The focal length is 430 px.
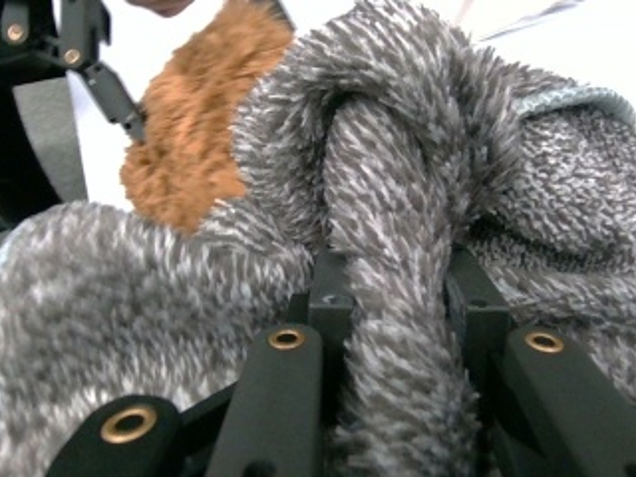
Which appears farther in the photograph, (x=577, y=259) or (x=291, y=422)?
(x=577, y=259)

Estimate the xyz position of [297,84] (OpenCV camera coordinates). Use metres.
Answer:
(-0.004, -0.030, 0.083)

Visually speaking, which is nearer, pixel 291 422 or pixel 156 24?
pixel 291 422

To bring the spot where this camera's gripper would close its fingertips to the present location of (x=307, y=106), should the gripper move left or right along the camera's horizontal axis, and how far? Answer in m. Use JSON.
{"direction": "left", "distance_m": 0.019}

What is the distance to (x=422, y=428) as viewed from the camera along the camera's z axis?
0.213 ft

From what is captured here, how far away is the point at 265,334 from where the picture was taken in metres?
0.070

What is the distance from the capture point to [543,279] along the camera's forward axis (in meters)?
0.089

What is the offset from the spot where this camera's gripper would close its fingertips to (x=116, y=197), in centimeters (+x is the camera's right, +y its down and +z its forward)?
(-15.8, -3.5, 20.3)

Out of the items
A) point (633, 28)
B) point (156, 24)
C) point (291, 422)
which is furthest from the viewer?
point (156, 24)

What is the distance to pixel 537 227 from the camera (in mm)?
92

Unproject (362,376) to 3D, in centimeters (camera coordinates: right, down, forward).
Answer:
(0.7, 2.3, 7.0)

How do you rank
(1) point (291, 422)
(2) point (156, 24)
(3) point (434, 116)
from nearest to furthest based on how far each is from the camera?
(1) point (291, 422) < (3) point (434, 116) < (2) point (156, 24)

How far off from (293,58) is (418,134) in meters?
0.028

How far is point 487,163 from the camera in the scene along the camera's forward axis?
0.281ft

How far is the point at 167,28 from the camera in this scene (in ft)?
1.351

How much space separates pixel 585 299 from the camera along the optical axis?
0.277 feet

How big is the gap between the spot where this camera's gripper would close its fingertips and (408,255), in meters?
0.034

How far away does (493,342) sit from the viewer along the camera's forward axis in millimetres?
70

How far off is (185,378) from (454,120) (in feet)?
0.237

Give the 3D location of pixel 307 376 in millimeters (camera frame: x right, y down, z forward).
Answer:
(-1, 19, 60)

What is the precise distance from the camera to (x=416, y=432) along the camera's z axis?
0.213 ft

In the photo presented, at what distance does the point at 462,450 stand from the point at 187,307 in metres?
0.057

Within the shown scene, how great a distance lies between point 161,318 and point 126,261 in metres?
0.014

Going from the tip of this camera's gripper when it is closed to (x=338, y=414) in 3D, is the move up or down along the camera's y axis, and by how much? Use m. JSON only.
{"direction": "down", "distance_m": 0.023}

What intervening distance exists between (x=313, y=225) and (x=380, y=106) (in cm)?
2.9

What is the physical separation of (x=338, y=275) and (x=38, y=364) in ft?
0.187
